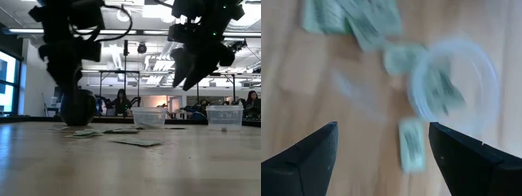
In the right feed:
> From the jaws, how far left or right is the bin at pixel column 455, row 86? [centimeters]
Approximately 11.2 cm to the right.
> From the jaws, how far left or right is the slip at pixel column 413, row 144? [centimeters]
Approximately 4.6 cm to the right.
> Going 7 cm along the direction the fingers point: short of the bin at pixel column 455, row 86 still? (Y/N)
Y
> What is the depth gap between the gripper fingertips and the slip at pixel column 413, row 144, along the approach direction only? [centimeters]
9.1 cm or so.
